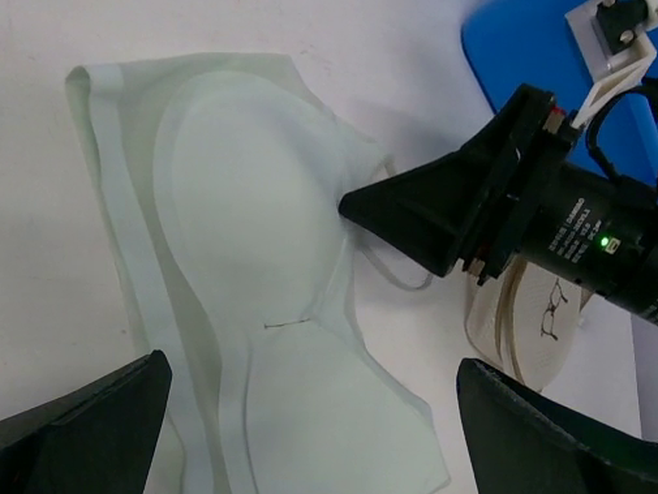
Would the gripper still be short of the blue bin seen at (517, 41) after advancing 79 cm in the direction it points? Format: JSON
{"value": false}
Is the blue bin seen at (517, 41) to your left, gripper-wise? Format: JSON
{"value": false}
